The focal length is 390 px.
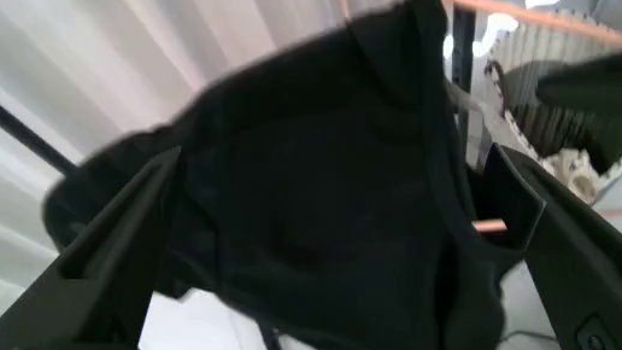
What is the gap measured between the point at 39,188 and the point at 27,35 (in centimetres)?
53.7

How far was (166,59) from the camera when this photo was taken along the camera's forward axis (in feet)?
3.835

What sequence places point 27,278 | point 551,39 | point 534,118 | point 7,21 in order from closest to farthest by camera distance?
1. point 7,21
2. point 551,39
3. point 534,118
4. point 27,278

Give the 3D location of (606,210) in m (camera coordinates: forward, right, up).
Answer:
(1.125, 0.849, -0.102)

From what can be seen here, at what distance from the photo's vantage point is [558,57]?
3.539ft

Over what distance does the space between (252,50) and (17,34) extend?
0.631 metres

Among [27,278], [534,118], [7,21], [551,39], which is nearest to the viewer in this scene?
[7,21]

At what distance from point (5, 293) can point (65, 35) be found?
1020 millimetres

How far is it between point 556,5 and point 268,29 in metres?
1.226

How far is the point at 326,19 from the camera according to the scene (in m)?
1.297

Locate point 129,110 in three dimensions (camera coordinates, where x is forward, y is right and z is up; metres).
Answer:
(1.235, -0.579, 0.206)

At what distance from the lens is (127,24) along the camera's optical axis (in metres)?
1.048

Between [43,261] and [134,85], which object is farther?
[43,261]

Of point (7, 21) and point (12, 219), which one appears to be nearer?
point (7, 21)

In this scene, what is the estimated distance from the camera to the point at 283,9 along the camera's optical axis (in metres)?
1.215

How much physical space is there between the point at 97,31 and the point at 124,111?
0.273 m

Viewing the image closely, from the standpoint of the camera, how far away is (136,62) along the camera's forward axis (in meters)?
1.132

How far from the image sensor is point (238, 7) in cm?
114.7

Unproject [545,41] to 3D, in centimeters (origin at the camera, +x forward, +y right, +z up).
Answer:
(106.6, 64.3, 36.6)

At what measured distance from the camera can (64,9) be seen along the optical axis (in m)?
0.955

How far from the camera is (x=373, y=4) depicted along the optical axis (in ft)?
4.280

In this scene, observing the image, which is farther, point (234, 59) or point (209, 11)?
point (234, 59)

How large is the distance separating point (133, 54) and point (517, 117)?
1185 mm
